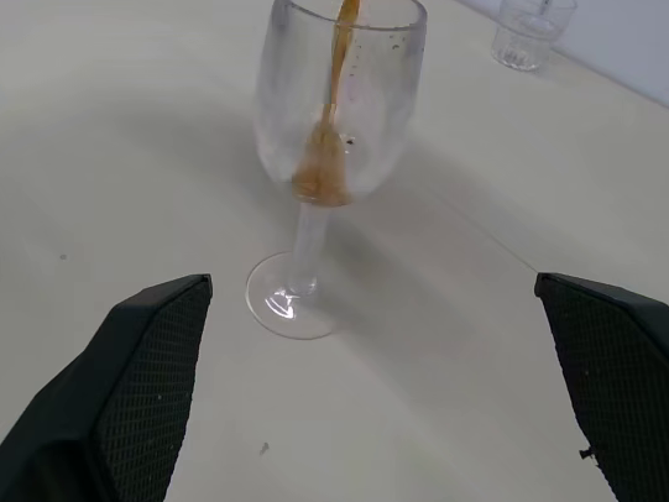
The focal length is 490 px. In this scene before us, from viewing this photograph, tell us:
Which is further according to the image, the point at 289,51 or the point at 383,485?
the point at 383,485

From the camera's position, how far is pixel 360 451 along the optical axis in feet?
0.77

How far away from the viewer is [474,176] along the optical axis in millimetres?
413

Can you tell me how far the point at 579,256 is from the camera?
366mm

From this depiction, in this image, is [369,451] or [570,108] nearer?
[369,451]

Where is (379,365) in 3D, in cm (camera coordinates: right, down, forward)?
(2.4, 6.3, 27.2)

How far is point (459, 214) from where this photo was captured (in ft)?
1.23

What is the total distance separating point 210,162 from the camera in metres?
0.36

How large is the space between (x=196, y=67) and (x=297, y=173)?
0.31 meters

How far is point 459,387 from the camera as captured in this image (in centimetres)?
27.0

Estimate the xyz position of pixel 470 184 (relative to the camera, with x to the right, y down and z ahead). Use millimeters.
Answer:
(112, -55, 404)

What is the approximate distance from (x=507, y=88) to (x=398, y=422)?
427 mm

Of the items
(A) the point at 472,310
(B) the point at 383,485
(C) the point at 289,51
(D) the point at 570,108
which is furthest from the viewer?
(D) the point at 570,108

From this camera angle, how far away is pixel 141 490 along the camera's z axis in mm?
67

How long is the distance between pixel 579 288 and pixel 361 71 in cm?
11.3

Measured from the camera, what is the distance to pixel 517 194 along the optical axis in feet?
1.33

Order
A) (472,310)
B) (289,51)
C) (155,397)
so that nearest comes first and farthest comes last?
(155,397), (289,51), (472,310)

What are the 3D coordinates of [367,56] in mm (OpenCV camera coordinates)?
(11, -67, 167)

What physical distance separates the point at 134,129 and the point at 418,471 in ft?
1.03

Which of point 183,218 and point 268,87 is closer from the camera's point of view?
point 268,87

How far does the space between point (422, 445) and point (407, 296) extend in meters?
0.09

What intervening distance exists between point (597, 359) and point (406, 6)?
15.1cm

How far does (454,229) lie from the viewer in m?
0.36
